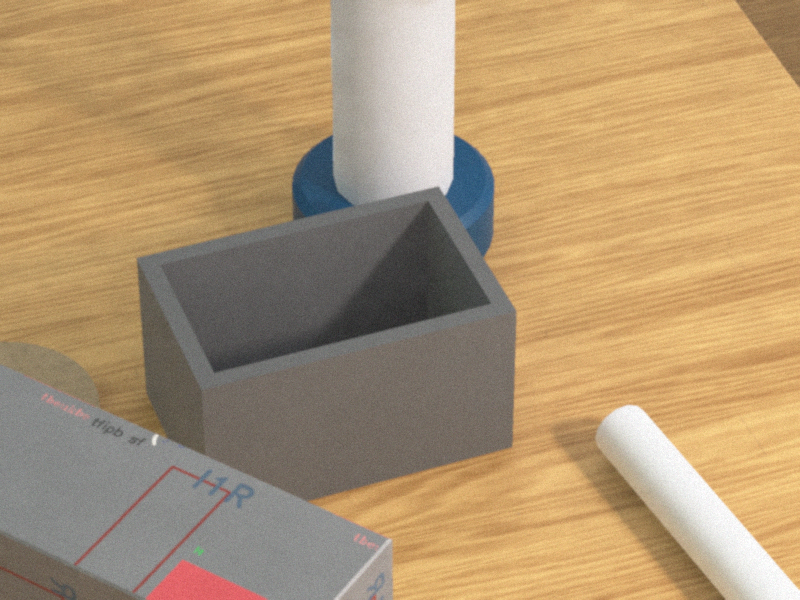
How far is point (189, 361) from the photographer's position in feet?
4.214

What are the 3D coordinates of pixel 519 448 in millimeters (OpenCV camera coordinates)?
(52, 64, 1358)

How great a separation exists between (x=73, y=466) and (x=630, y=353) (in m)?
0.514

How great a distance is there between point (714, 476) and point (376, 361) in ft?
0.527

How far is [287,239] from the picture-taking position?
134.9 cm

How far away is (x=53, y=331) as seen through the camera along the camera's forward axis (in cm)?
141.7

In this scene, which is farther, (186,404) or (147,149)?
(147,149)

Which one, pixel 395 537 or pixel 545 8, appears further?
pixel 545 8

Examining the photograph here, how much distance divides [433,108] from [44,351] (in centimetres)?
20.5

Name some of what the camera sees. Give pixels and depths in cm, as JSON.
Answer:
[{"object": "bin", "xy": [342, 387], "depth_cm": 129.9}]

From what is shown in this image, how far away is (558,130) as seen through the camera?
1530 millimetres

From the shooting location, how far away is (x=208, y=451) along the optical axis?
4.246 ft

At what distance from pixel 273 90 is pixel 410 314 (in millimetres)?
200

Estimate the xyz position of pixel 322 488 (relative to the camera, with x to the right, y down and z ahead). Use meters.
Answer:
(-0.033, 0.080, 1.332)

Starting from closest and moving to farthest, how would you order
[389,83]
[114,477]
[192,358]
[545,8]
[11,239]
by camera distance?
1. [114,477]
2. [192,358]
3. [389,83]
4. [11,239]
5. [545,8]

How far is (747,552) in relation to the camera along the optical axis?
4.181ft

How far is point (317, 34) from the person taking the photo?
5.222 feet

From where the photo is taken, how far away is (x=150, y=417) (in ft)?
4.507
